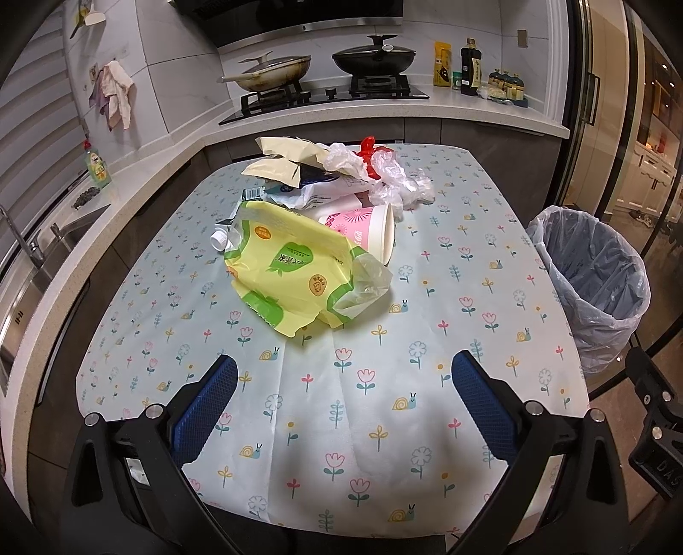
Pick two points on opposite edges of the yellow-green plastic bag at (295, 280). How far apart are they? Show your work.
Real size ≈ 10.5 cm
Edge pixels: (272, 328), (323, 225)
Apparent size = √((323 - 272)² + (328 - 225)²) = 115 px
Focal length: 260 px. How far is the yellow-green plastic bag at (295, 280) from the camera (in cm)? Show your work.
Distance = focal length × real size / apparent size = 260 × 10.5 / 115 = 23.7 cm
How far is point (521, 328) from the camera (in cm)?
22.2
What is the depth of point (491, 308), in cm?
24.5
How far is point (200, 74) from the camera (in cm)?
78.4
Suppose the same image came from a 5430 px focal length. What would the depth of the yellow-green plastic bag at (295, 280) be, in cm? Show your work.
Distance = focal length × real size / apparent size = 5430 × 10.5 / 115 = 495.8 cm
